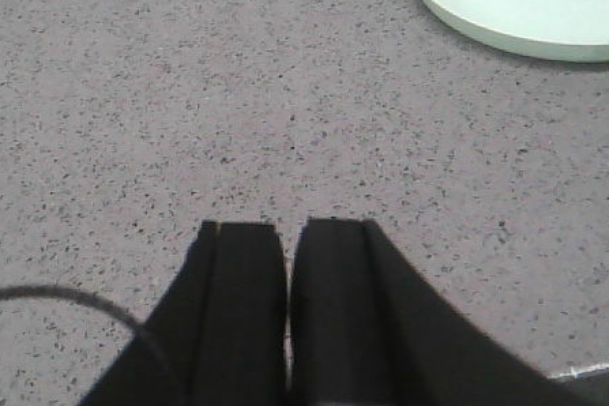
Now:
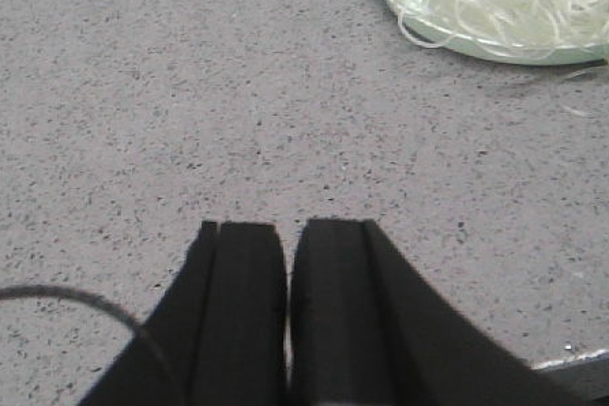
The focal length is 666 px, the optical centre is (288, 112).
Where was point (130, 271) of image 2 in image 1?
[165, 265]
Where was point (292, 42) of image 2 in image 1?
[324, 37]
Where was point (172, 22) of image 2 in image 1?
[202, 15]
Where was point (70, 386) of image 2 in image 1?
hidden
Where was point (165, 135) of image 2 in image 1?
[198, 129]
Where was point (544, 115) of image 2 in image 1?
[585, 112]
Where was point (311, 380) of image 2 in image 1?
on the gripper
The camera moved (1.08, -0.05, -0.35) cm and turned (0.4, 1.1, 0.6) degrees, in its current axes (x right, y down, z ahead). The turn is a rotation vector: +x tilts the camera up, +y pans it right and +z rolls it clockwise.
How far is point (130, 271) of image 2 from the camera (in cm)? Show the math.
Match in image 1: (165, 265)
Lens distortion: small
With the camera's turn undone = (165, 265) rotated by (-0.4, -1.1, -0.6) degrees = (153, 272)
Parallax in x = 153 - 130 = 23 px
Pixels from centre = 153 - 288 = -135 px
Depth = (focal length · move right - pixels from centre · move ahead) / parallax = (666 · 1.08 - (-135) · (-0.35)) / 23 = (719.28 - 47.25) / 23 = 672.03 / 23 = 29.2 cm
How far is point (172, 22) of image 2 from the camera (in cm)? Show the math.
Match in image 1: (202, 15)
Lens distortion: small
With the camera's turn undone = (202, 15) rotated by (-0.4, -1.1, -0.6) degrees = (188, 20)
Parallax in x = 188 - 172 = 16 px
Pixels from centre = 188 - 288 = -100 px
Depth = (focal length · move right - pixels from centre · move ahead) / parallax = (666 · 1.08 - (-100) · (-0.35)) / 16 = (719.28 - 35) / 16 = 684.28 / 16 = 42.8 cm
